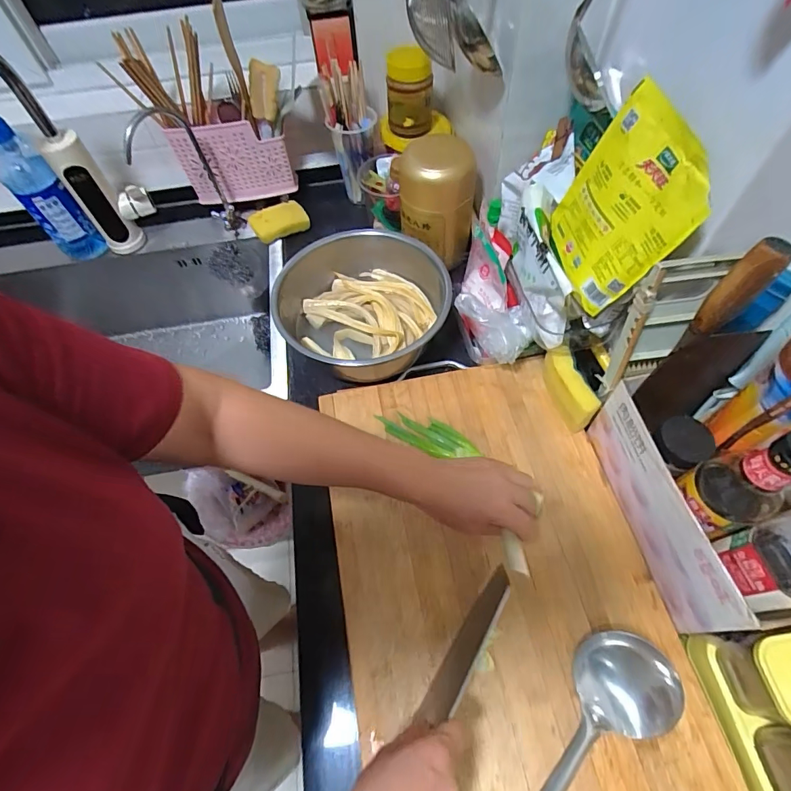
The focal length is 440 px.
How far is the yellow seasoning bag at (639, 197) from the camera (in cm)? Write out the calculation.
Endpoints: (560, 264), (693, 131)
Physical size ≈ 19.3 cm
Size in the image = √((693 − 560)² + (264 − 131)²) = 188 px
Depth = focal length × physical size ÷ size in the image = 440 × 19.3 ÷ 188 = 45.2 cm
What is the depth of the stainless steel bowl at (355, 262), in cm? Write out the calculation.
Endpoints: (269, 303), (452, 303)
Physical size ≈ 27.1 cm
Size in the image = 452 − 269 = 183 px
Depth = focal length × physical size ÷ size in the image = 440 × 27.1 ÷ 183 = 65.2 cm
